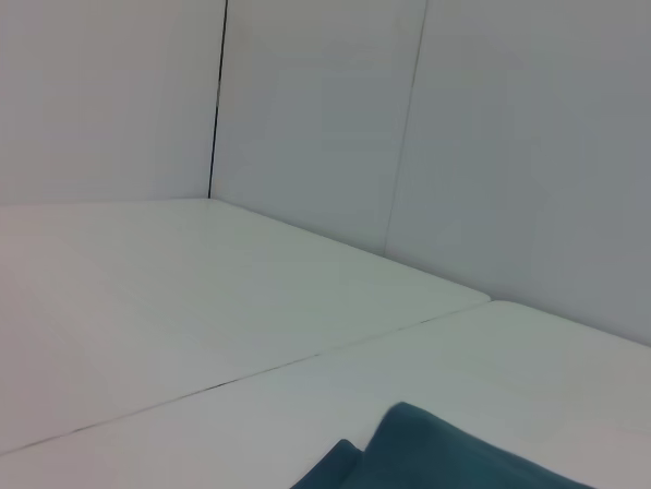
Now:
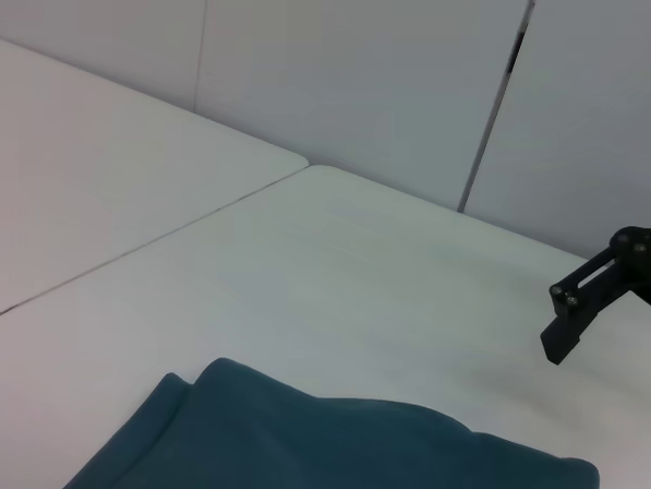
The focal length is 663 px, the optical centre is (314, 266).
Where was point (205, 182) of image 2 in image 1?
[389, 307]
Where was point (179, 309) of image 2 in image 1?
[359, 399]
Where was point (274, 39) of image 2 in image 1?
[458, 189]
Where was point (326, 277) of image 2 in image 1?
[505, 390]
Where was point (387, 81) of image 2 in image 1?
[570, 220]
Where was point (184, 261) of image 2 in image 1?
[366, 363]
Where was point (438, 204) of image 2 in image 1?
[631, 341]
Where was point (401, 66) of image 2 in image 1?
[584, 205]
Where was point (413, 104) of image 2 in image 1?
[598, 240]
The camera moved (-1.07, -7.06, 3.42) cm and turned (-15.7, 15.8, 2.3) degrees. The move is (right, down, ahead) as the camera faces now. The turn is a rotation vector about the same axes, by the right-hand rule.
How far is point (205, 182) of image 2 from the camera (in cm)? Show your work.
Match in image 1: (389, 307)
Lens distortion: small
Corrected for the turn = (389, 307) rotated by (15.7, -15.8, -2.3) degrees = (201, 122)
Parallax in y = 122 - 182 = -60 px
Pixels from centre = 122 - 266 = -144 px
Depth = (focal length · move down - pixels from centre · move ahead) / parallax = (663 · (-7.06) - (-144) · 3.42) / (-60) = (-4680.78 - (-492.48)) / (-60) = -4188.3 / (-60) = 69.8 cm
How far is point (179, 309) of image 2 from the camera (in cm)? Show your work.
Match in image 1: (359, 399)
Lens distortion: small
Corrected for the turn = (359, 399) rotated by (15.7, -15.8, -2.3) degrees = (175, 217)
Parallax in y = 217 - 309 = -92 px
Pixels from centre = 217 - 266 = -49 px
Depth = (focal length · move down - pixels from centre · move ahead) / parallax = (663 · (-7.06) - (-49) · 3.42) / (-92) = (-4680.78 - (-167.58)) / (-92) = -4513.2 / (-92) = 49.1 cm
